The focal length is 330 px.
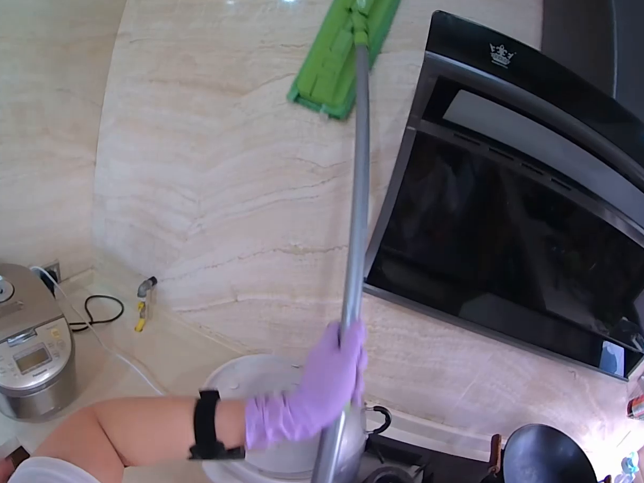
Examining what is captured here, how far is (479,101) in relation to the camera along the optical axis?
0.408m

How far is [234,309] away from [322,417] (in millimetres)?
597

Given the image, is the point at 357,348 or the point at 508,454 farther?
the point at 508,454

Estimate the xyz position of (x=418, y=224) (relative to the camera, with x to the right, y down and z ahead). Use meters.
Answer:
(0.376, -0.064, 1.230)

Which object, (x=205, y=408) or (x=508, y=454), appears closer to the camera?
(x=205, y=408)

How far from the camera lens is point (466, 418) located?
29.66 inches

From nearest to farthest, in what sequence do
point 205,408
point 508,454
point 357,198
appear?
point 205,408 < point 357,198 < point 508,454

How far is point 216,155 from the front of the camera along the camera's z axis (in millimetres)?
728

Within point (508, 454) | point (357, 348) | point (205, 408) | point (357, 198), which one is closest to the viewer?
point (205, 408)

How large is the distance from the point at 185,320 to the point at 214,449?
68.7 centimetres

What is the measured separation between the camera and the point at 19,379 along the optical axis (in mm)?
353

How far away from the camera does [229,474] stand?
1.224 feet

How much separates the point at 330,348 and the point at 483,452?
0.777m

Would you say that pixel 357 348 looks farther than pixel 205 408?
Yes

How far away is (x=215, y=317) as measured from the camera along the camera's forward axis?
86.6 cm

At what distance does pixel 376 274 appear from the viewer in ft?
4.279

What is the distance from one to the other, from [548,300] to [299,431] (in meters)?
1.499

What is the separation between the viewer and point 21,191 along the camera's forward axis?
582 mm

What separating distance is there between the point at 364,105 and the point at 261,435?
17.61 inches

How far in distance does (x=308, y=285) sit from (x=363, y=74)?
0.489 m

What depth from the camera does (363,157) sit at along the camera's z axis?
42.6 centimetres

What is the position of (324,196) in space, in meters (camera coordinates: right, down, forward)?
(0.006, -0.098, 0.707)

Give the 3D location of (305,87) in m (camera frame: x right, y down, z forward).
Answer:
(-0.025, -0.317, 0.623)
